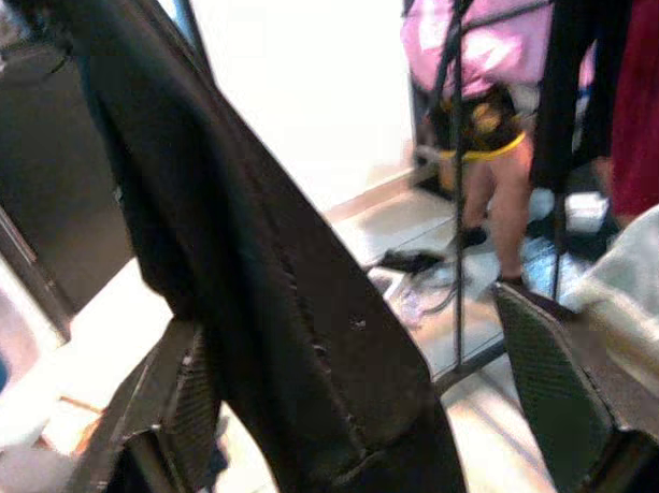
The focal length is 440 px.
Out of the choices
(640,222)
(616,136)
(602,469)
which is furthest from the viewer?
(616,136)

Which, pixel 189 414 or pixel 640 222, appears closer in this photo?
pixel 189 414

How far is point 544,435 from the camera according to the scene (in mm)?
87

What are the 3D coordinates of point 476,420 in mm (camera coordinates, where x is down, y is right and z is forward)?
(388, 329, 974)

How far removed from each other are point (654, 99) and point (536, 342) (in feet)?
2.31

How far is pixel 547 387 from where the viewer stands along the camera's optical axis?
0.09 meters

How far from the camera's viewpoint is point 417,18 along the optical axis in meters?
1.02

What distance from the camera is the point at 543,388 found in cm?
8.8

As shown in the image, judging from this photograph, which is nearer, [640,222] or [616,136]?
[640,222]

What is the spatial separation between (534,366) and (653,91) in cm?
70.6

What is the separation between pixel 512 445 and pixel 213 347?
39.63 inches

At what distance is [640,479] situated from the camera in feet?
0.22

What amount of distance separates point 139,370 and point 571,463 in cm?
8.4

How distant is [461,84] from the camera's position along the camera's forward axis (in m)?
0.72

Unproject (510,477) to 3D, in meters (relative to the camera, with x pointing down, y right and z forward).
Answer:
(0.466, 0.364, 0.881)

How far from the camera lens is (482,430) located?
957mm

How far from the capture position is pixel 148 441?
69 mm
